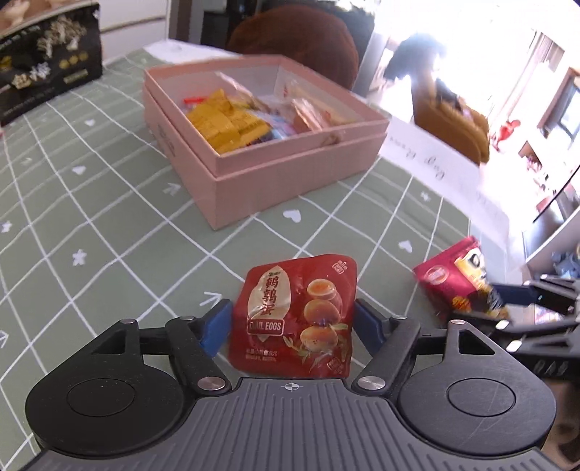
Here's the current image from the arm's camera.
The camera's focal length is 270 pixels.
- The surface at (360, 344) is how far from the camera?
Options: 6.6 cm | 4.1 cm | 16.9 cm | 10.6 cm
- 16.9 cm
- Of the surface at (218, 129) and the surface at (400, 220), which has the smaller depth?
Options: the surface at (400, 220) | the surface at (218, 129)
- the surface at (218, 129)
- What is the Euclidean distance between the surface at (84, 169) and the surface at (218, 129)?
Options: 14.8 cm | 30.3 cm | 62.0 cm | 7.2 cm
- 14.8 cm
- Which of these two is further from the camera: the surface at (84, 169), the surface at (273, 348)?
Options: the surface at (84, 169) | the surface at (273, 348)
- the surface at (84, 169)
- By how much does the camera's distance to the surface at (302, 247) exceed its distance to the surface at (203, 181)?
Options: 3.3 cm | 1.7 cm
- 3.3 cm
- What is the distance between the surface at (302, 247) and the surface at (273, 348), measured point to point?
Options: 4.7 cm | 2.3 cm | 9.9 cm
- 9.9 cm
- The surface at (360, 344) from the surface at (400, 220), distance?
Options: 23.8 cm | 40.0 cm | 67.5 cm | 14.1 cm
- 14.1 cm
